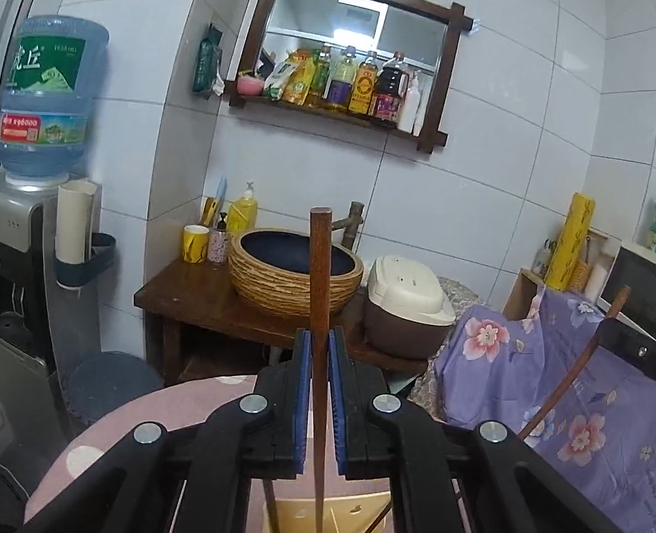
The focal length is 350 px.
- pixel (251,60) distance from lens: 1.000 meters
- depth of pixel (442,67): 0.996 meters
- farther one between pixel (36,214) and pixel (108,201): pixel (108,201)
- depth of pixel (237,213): 1.127 meters
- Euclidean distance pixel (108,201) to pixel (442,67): 1.137 meters
